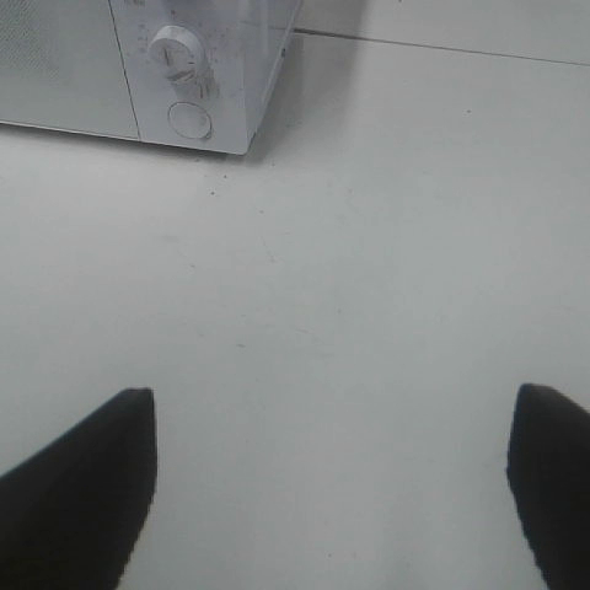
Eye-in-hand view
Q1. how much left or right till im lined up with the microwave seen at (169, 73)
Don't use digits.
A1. Eleven centimetres left.

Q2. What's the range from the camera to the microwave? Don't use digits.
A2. Forty-six centimetres.

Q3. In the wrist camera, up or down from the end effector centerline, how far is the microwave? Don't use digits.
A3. Five centimetres up.

